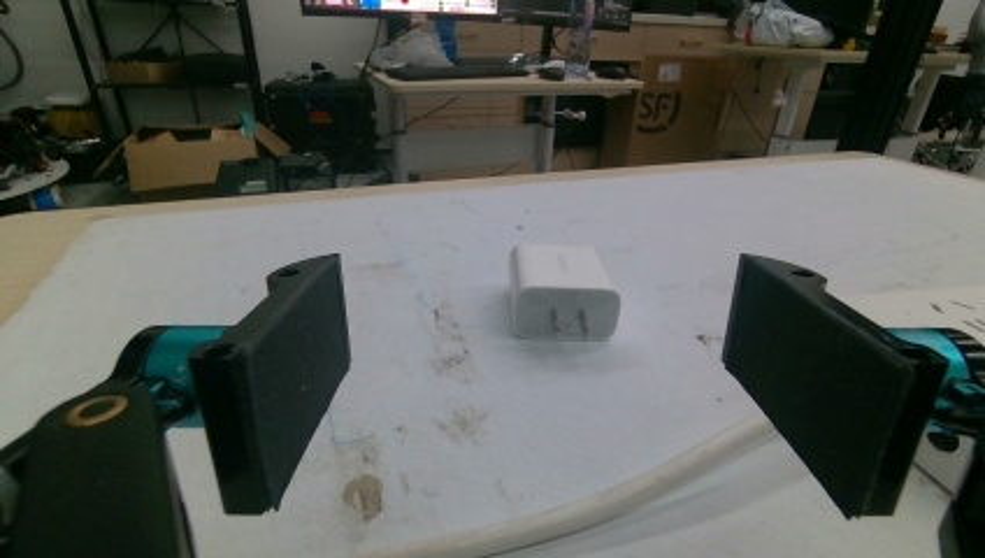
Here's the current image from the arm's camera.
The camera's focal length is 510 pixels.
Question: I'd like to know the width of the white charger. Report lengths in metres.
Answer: About 0.047 m

